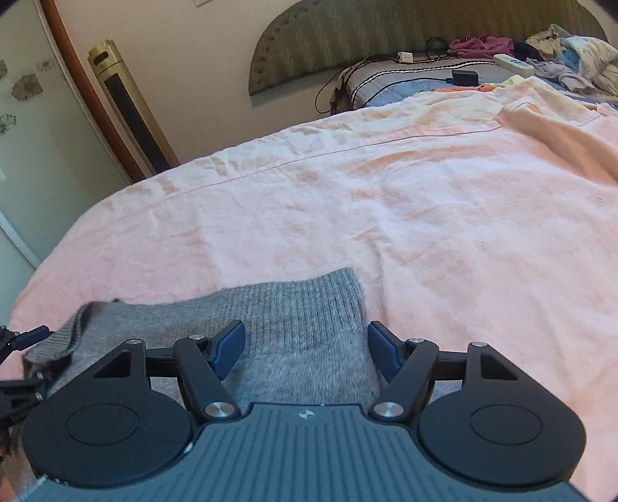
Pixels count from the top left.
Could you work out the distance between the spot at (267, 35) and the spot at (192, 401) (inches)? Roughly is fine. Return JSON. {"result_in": 47}
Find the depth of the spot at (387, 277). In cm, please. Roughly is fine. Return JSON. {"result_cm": 18}
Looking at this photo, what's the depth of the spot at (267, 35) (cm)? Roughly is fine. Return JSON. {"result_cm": 85}
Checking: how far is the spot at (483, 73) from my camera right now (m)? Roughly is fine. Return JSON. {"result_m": 0.52}
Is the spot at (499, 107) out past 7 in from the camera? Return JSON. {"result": true}
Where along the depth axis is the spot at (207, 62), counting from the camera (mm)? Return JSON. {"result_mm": 920}
